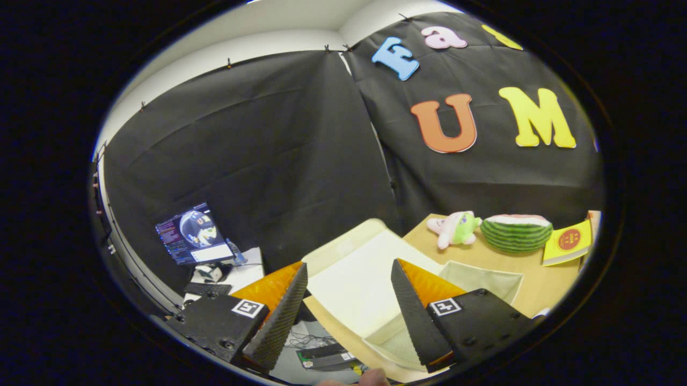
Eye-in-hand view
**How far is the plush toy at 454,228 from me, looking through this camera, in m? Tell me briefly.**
0.529 metres, roughly.

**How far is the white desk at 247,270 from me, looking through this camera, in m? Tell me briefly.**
0.730 metres, roughly.

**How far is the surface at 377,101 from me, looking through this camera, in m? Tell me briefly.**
0.839 metres, roughly.

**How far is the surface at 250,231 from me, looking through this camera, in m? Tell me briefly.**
0.841 metres, roughly.

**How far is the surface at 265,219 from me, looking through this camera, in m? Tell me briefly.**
0.859 metres, roughly.

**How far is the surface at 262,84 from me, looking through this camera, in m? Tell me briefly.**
0.668 metres, roughly.

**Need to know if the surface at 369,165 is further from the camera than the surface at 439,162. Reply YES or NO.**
YES

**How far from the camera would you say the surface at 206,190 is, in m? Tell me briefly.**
That's 0.694 metres.

